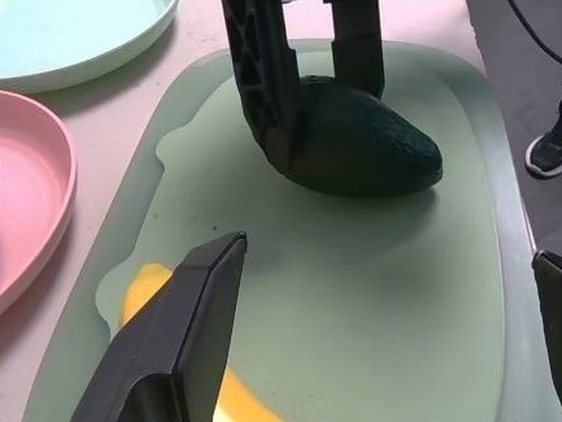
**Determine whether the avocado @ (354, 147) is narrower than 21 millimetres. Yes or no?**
no

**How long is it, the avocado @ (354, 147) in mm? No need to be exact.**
63

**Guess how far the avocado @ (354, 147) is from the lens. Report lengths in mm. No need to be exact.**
211

